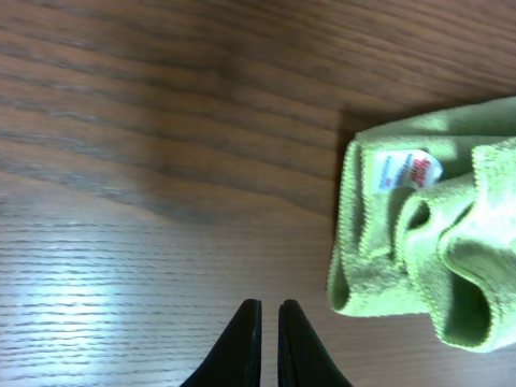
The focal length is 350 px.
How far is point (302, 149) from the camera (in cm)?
17.7
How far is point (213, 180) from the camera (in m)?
0.166
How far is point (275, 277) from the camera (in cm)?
18.4
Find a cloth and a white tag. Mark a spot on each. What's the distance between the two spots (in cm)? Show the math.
Cloth: pixel (470, 225), depth: about 17.1 cm
White tag: pixel (406, 170), depth: about 16.3 cm
Difference in the image plane: about 4.4 cm
Depth difference = 17.1 - 16.3 = 0.8 cm
Straight-line distance = sqrt(difference in the image plane^2 + depth difference^2) = sqrt(4.4^2 + 0.8^2) = 4.5 cm
